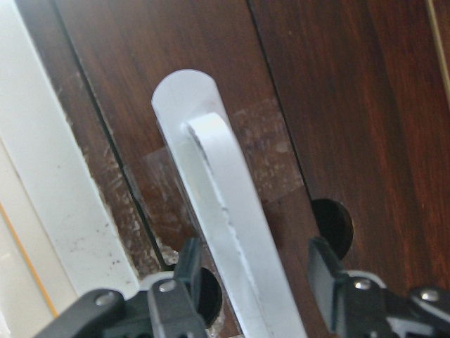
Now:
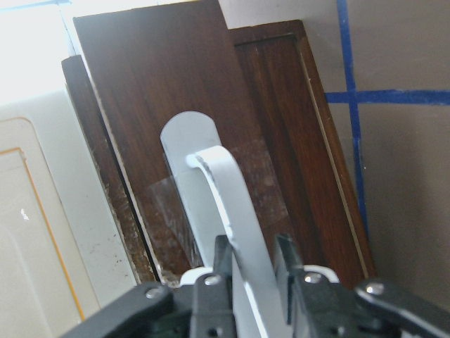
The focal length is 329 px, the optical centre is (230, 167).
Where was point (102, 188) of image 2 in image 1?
[80, 154]
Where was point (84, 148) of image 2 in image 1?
[46, 90]
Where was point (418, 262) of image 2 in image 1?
out of view
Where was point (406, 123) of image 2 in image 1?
out of view
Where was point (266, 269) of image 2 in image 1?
moved
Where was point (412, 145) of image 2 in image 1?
out of view
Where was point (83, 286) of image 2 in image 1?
[65, 298]
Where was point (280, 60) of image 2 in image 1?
out of view
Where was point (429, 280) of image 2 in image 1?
out of view
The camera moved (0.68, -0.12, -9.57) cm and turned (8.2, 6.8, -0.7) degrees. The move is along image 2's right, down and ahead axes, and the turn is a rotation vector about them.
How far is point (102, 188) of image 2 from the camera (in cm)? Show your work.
Match in image 1: (80, 154)
Lens distortion: small
Corrected for the turn = (80, 154) rotated by (-8.2, -6.8, 0.7) degrees = (29, 200)
Parallax in x = 29 - 102 = -73 px
Pixels from centre = 29 - 230 = -201 px
Depth = (focal length * move right - pixels from centre * move ahead) / parallax = (329 * 0.68 - (-201) * (-9.57)) / (-73) = (223.72 - 1923.57) / (-73) = -1699.85 / (-73) = 23.3 cm
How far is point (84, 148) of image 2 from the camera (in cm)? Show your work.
Match in image 1: (46, 90)
Lens distortion: small
Corrected for the turn = (46, 90) rotated by (-8.2, -6.8, 0.7) degrees = (-3, 132)
Parallax in x = -3 - 84 = -87 px
Pixels from centre = -3 - 230 = -233 px
Depth = (focal length * move right - pixels from centre * move ahead) / parallax = (329 * 0.68 - (-233) * (-9.57)) / (-87) = (223.72 - 2229.81) / (-87) = -2006.09 / (-87) = 23.1 cm
